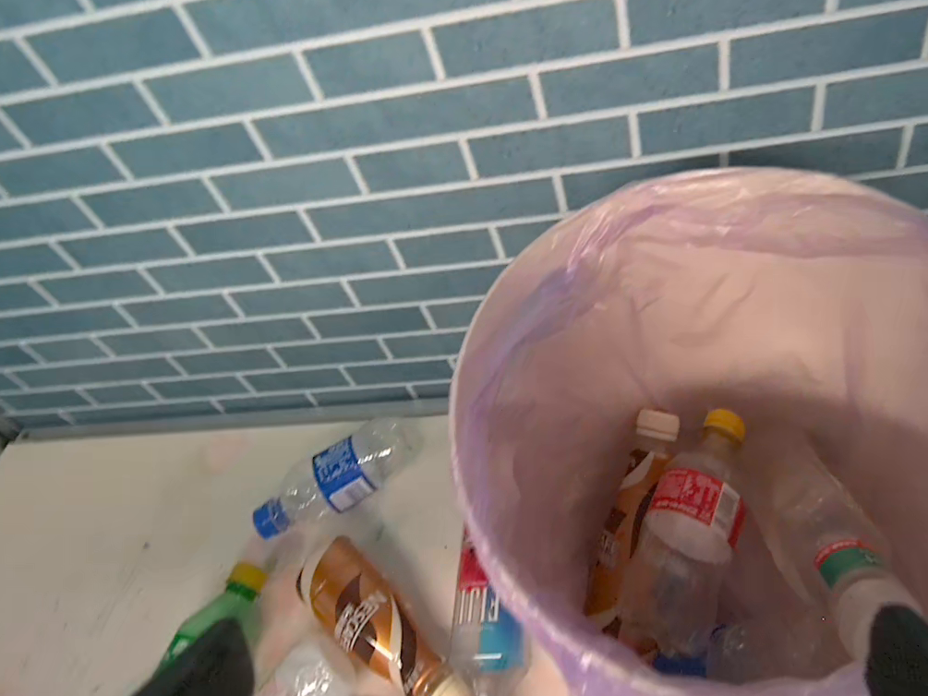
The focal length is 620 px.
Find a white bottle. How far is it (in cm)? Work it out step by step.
Position in the image: (330, 482)
Edge pixels: (255, 525), (412, 434)
Apparent span = sqrt((412 - 255)^2 + (525 - 434)^2) = 181 px
Actual span ≈ 16.6 cm
Depth = focal length * actual span / apparent span = 620 * 16.6 / 181 = 56.9 cm
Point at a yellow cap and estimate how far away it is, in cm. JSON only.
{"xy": [717, 420], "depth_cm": 47.9}
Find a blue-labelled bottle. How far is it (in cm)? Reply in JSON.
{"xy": [490, 659], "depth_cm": 47.0}
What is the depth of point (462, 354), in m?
0.320
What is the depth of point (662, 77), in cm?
42.5
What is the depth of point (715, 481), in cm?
43.1
